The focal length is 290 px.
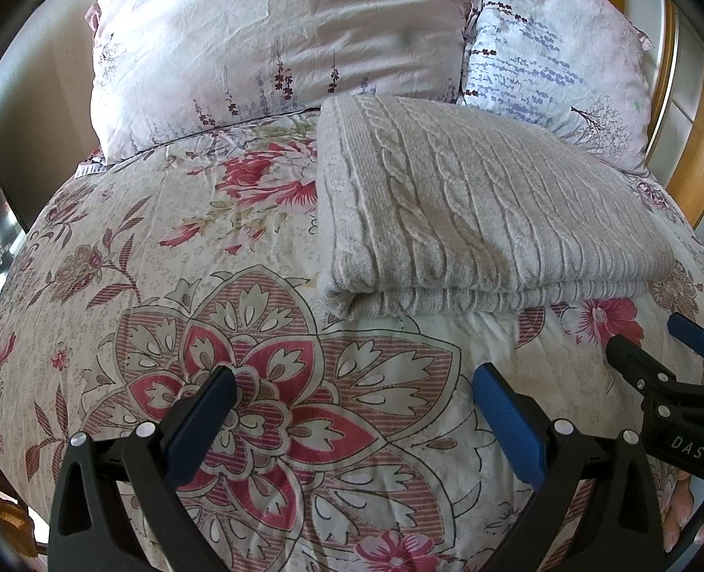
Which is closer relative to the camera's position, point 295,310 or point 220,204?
point 295,310

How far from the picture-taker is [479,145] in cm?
14.4

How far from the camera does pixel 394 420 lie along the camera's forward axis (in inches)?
3.99

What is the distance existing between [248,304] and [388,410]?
8.4 centimetres

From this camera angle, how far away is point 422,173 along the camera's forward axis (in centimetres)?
13.0

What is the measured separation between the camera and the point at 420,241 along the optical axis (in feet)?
0.362

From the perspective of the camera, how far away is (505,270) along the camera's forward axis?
11.7 centimetres

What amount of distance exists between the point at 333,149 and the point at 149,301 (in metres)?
0.139

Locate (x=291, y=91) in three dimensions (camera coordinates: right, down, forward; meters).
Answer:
(-0.069, -0.222, 0.263)

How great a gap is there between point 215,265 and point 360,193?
9.5cm

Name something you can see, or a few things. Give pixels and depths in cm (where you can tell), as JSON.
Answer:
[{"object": "folded grey cable-knit sweater", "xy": [473, 219]}, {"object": "floral duvet", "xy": [172, 265], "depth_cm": 15.7}]

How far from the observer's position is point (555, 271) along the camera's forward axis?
4.47 inches

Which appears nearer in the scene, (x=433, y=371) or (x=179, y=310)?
(x=433, y=371)

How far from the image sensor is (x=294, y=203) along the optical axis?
0.187 meters

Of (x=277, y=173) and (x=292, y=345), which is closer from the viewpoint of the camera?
(x=292, y=345)

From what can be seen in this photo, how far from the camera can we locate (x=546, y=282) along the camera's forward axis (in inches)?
4.67

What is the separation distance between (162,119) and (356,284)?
1.119ft

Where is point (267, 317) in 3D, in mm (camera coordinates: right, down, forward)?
(-40, 15, 132)
